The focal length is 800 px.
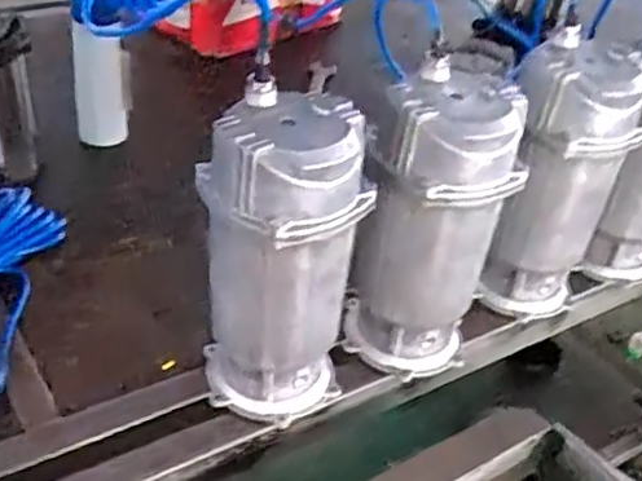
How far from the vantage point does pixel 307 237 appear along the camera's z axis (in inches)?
25.27

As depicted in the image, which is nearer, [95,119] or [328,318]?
[328,318]

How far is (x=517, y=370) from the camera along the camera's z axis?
193.4 cm

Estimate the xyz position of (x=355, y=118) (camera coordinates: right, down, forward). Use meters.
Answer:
(0.028, -0.102, 0.671)

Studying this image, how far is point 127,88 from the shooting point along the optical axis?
1.084 m

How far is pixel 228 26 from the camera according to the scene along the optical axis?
4.466 ft

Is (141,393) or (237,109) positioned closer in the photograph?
(237,109)

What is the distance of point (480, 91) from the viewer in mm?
714

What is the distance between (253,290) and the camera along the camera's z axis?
0.688 metres

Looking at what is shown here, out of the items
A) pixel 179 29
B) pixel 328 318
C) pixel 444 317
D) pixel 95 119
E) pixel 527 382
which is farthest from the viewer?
pixel 527 382

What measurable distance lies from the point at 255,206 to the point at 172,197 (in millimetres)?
693

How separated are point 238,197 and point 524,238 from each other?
37.2 cm

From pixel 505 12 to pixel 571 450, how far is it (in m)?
1.122

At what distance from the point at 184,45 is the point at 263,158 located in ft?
2.684

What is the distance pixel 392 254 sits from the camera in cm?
77.4

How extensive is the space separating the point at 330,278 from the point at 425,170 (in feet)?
0.405

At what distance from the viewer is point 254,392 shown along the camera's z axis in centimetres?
77.2

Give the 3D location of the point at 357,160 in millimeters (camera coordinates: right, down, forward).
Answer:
(30, -64, 647)

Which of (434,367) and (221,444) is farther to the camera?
(434,367)

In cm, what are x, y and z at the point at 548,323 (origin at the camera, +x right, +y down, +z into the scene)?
(27.1, 10.0, 97.4)

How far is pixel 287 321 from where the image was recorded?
2.320 feet

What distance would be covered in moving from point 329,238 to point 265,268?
0.190 ft

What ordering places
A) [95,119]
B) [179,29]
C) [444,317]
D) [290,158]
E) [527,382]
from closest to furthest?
[290,158], [444,317], [95,119], [179,29], [527,382]
